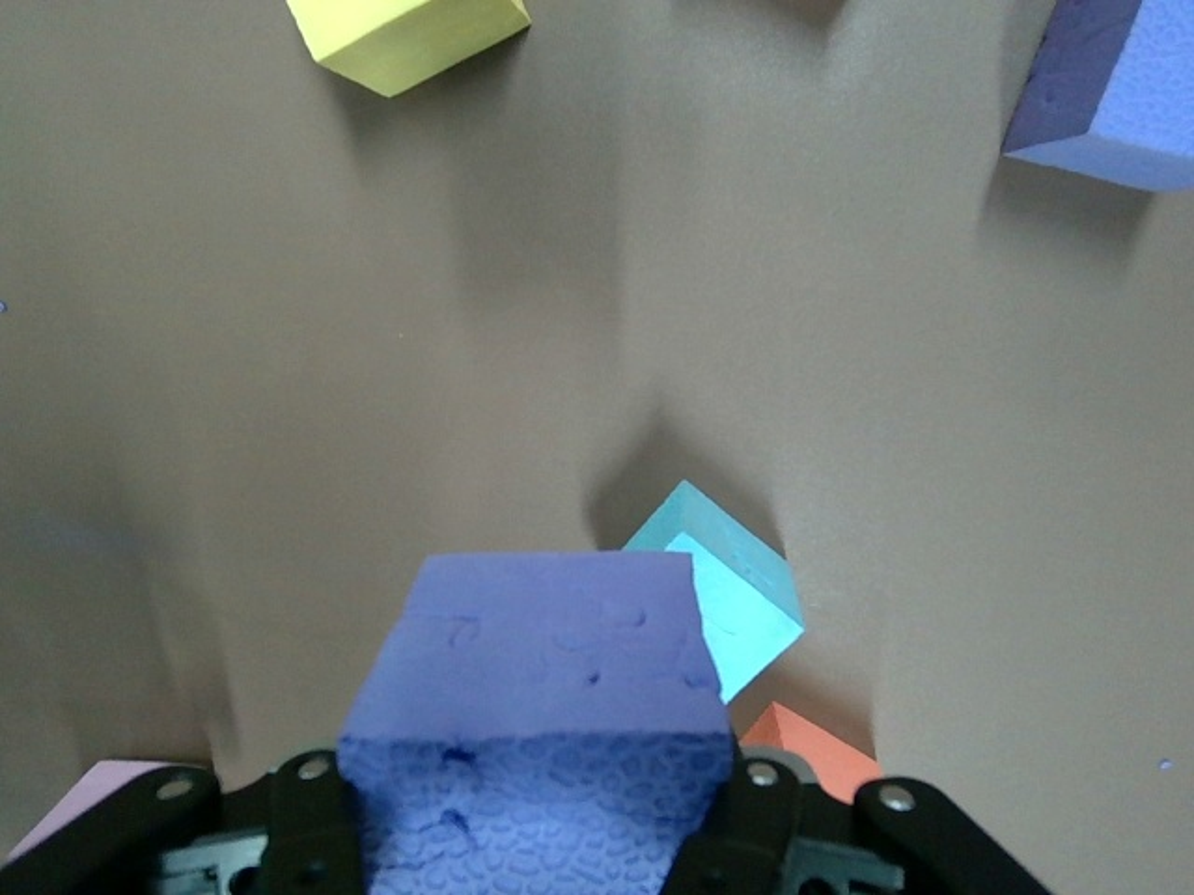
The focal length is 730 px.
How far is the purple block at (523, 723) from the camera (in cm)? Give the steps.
Real size ≈ 5.7 cm
Edge pixels: (346, 723), (728, 723)
Apparent size = 728 - 346 = 382 px
Distance = focal length × real size / apparent size = 730 × 5.7 / 382 = 10.9 cm
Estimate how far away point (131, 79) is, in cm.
29.4
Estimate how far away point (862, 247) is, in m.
0.284
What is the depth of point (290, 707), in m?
0.380
